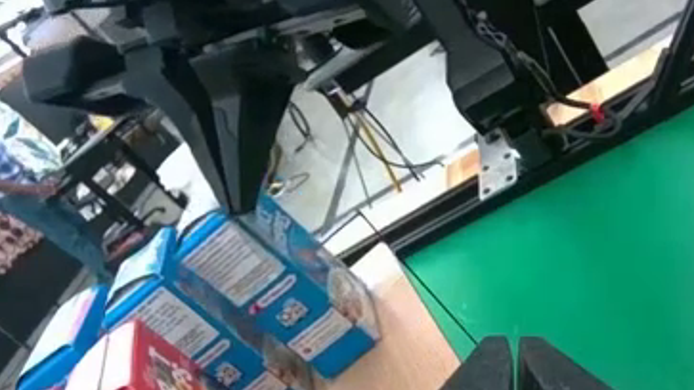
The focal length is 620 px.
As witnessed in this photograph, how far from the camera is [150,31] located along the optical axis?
0.31 meters

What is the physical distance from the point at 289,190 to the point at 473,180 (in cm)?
341.4

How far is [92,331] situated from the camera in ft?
1.21

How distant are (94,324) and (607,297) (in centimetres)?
36.7

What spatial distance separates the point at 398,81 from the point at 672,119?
137.03 inches

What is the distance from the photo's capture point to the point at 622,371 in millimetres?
411

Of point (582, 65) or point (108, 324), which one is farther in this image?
point (582, 65)

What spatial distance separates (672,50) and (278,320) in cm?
47.4

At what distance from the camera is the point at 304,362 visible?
0.39 meters

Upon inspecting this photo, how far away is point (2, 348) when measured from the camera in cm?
536.8

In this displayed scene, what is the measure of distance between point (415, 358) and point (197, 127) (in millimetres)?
166

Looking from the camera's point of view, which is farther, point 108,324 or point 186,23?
point 108,324

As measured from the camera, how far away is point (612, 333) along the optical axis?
44.3 cm

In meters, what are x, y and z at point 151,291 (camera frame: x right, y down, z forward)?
(-0.099, 0.051, 0.337)

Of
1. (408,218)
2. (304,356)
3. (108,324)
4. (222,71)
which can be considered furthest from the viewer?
(408,218)

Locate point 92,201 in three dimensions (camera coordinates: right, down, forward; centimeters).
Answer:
(-157.8, 5.8, 425.6)

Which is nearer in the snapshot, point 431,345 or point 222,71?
point 222,71

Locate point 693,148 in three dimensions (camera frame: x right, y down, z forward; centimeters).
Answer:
(32.3, -4.6, 54.1)

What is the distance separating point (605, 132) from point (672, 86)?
3.15 inches

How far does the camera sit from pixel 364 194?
10.992 feet

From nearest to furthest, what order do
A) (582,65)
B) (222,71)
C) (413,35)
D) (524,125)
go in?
(222,71) → (524,125) → (413,35) → (582,65)

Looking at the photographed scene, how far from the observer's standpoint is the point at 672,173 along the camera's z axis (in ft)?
1.76

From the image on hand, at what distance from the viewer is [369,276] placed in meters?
0.45
